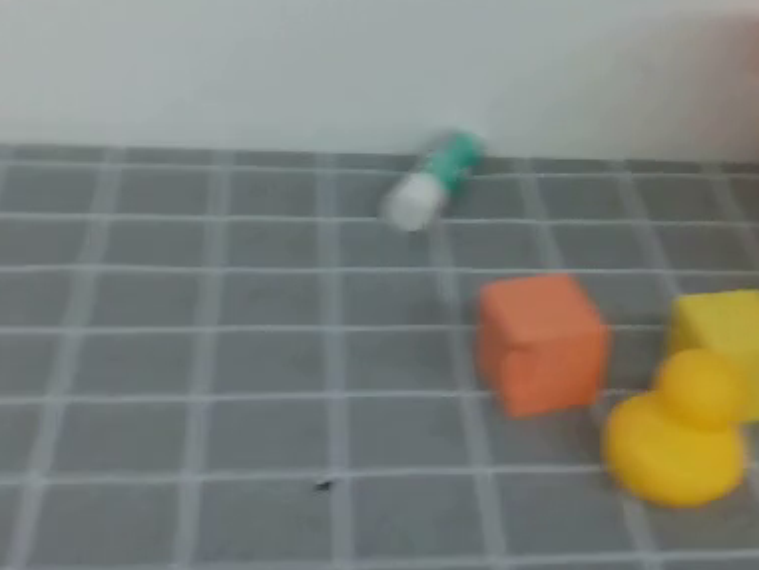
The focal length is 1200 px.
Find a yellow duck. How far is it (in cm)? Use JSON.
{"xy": [674, 449], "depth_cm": 43.0}
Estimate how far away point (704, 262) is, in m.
0.58
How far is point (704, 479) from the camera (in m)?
0.43
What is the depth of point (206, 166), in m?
0.62
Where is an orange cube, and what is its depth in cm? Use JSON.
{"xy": [540, 329], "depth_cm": 45.7}
